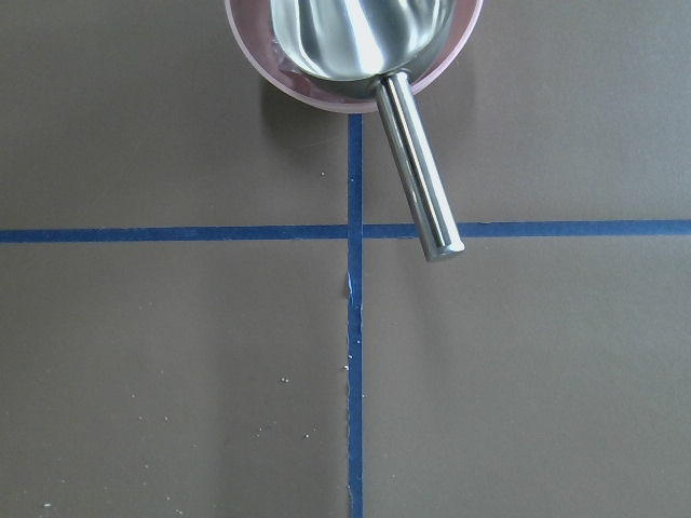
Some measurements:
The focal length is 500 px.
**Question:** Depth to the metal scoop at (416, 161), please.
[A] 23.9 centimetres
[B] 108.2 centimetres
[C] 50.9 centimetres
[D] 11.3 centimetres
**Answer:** [A]

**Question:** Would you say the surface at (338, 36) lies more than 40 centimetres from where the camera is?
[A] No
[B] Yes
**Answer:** [A]

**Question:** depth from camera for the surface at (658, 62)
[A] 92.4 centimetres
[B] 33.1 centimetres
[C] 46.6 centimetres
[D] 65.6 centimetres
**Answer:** [B]

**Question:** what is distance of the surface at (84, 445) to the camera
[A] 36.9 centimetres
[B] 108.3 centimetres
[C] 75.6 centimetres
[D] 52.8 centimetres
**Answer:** [A]

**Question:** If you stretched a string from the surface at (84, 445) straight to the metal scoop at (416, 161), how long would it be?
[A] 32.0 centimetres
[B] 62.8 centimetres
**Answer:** [A]

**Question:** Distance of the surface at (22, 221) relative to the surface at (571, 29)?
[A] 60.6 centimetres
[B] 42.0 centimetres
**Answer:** [B]

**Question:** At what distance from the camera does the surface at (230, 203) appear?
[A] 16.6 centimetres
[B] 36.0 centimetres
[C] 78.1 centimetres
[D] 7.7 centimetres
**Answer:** [B]

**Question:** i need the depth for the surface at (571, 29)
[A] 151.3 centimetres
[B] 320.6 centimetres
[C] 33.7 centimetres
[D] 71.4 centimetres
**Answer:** [C]

